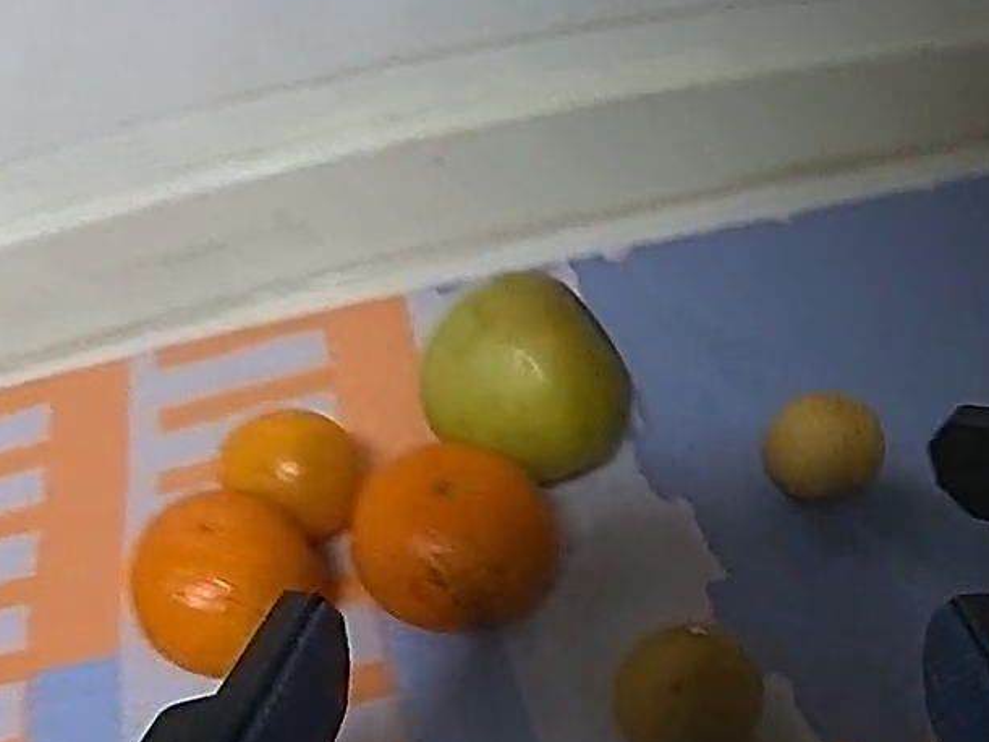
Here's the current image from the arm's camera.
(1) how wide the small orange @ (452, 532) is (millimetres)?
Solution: Probably around 41 mm.
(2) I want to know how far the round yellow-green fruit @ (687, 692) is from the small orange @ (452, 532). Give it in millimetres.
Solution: The distance is about 54 mm.
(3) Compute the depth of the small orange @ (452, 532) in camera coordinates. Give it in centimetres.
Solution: It's roughly 18.6 cm from the lens.
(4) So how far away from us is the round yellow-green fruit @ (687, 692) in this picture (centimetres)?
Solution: It's about 16.7 cm away.
